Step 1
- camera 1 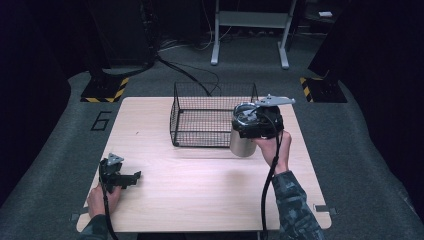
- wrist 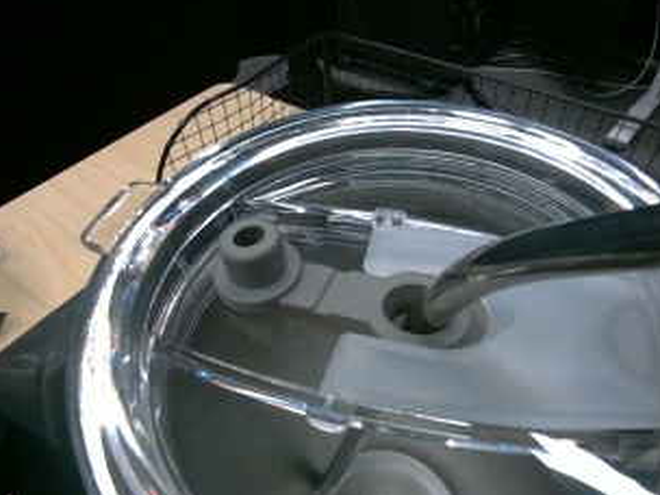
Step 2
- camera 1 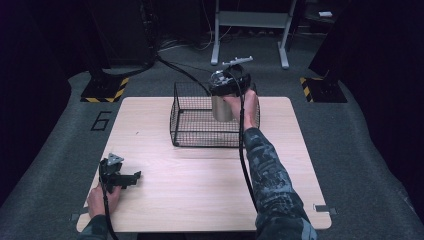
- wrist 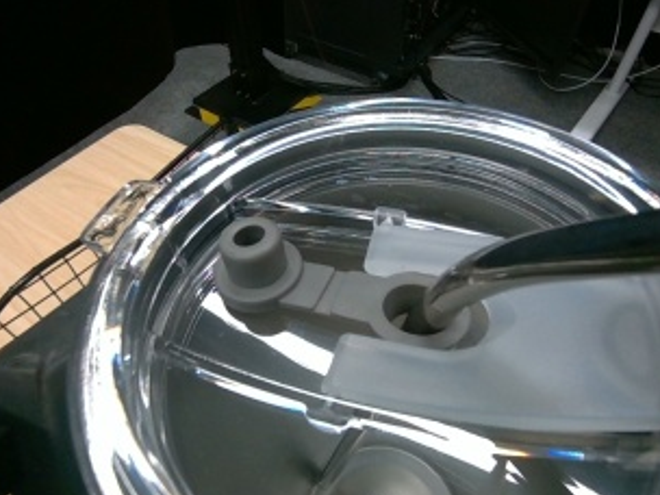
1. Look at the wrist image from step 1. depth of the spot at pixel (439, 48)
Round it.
161 centimeters, roughly.
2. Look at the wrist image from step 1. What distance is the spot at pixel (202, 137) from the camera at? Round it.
It's 60 centimeters away.
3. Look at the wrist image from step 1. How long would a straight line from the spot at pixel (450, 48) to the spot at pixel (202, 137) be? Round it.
It's about 135 centimeters.
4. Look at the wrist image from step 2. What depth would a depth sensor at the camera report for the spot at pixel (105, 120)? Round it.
It's roughly 133 centimeters from the lens.
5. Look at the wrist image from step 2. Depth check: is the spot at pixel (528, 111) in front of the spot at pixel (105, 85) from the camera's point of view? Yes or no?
no
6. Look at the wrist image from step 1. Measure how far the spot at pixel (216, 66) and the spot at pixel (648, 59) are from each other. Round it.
Estimated: 161 centimeters.
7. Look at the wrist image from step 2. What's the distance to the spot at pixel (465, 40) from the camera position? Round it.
It's about 184 centimeters away.
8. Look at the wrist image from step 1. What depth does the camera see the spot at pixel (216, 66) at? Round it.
Approximately 155 centimeters.
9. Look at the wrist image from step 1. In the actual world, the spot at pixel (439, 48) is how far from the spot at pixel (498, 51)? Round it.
Estimated: 49 centimeters.
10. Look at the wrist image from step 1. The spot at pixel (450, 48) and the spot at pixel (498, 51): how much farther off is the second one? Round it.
Something like 27 centimeters.
